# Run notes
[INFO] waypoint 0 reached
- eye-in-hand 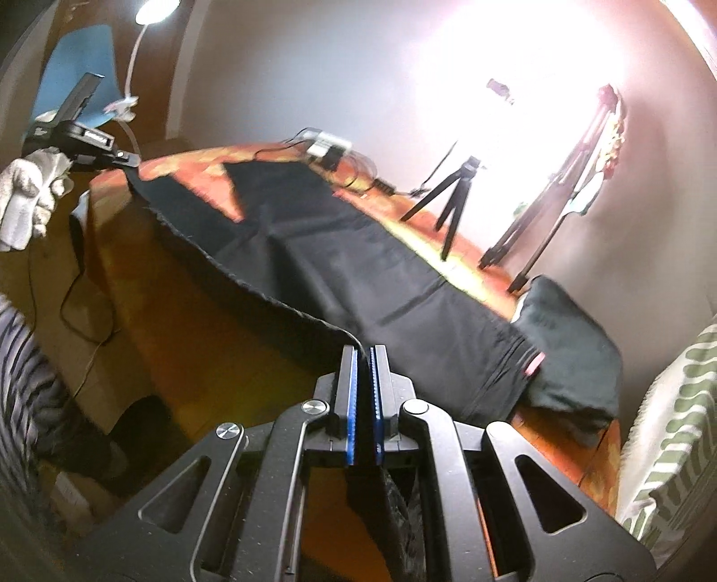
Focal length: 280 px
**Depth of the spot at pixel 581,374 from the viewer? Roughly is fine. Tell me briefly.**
Looks like 289 mm.

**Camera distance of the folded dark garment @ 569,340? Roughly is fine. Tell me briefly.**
About 345 mm from the camera.

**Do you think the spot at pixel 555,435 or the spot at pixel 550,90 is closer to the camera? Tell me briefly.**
The spot at pixel 555,435, I think.

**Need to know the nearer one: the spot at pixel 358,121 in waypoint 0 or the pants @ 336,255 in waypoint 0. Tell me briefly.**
The closer one is the pants @ 336,255 in waypoint 0.

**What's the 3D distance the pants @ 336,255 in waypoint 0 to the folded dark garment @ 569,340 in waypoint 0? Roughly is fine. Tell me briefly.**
That's roughly 392 mm.

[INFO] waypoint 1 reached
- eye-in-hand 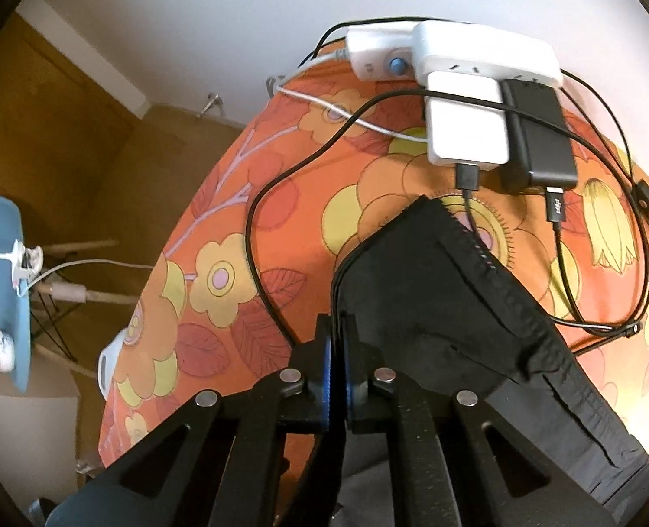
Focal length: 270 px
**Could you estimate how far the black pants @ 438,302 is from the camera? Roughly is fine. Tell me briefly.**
Close to 144 mm.

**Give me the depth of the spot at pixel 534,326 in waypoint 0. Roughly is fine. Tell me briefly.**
I'd estimate 346 mm.

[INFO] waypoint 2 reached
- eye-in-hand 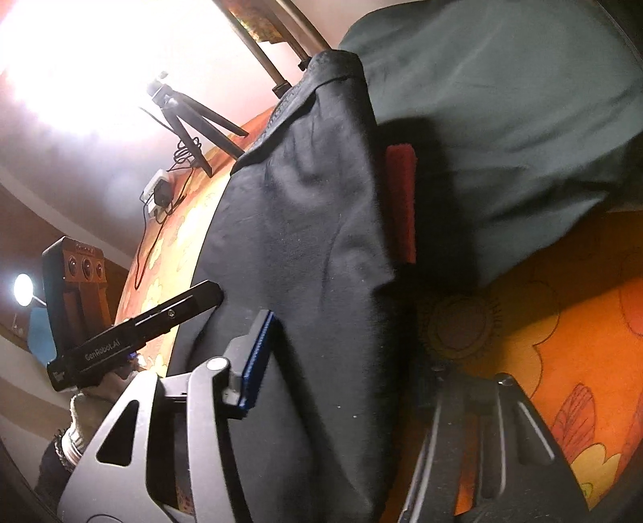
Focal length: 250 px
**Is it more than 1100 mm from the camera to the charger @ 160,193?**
no

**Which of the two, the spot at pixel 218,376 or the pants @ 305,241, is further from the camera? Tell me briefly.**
The pants @ 305,241 are the more distant one.

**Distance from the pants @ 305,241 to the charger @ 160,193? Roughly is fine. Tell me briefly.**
That's roughly 583 mm.

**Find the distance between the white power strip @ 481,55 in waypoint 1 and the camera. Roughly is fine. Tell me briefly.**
99 mm from the camera.

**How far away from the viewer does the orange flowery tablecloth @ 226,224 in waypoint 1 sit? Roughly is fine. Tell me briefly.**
Around 201 mm.

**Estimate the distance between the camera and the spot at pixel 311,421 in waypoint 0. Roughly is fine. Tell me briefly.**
Maybe 66 mm.

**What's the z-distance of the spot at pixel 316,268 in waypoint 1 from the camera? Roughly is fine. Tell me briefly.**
Looks like 175 mm.

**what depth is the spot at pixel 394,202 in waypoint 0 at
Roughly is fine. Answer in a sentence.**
The spot at pixel 394,202 in waypoint 0 sits about 595 mm away.

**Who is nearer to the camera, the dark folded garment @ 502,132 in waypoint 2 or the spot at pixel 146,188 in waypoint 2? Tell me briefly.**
The dark folded garment @ 502,132 in waypoint 2, I think.

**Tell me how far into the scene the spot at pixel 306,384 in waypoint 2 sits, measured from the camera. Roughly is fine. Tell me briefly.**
I'd say 87 mm.

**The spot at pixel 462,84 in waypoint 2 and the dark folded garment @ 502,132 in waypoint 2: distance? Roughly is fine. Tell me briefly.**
41 mm

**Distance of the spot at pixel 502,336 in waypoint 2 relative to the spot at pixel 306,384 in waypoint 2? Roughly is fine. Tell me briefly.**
Roughly 91 mm.

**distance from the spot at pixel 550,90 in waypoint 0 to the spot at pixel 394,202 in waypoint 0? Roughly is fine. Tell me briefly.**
About 446 mm apart.

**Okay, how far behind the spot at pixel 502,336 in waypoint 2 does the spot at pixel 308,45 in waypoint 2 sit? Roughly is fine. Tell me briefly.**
It's 173 mm farther away.

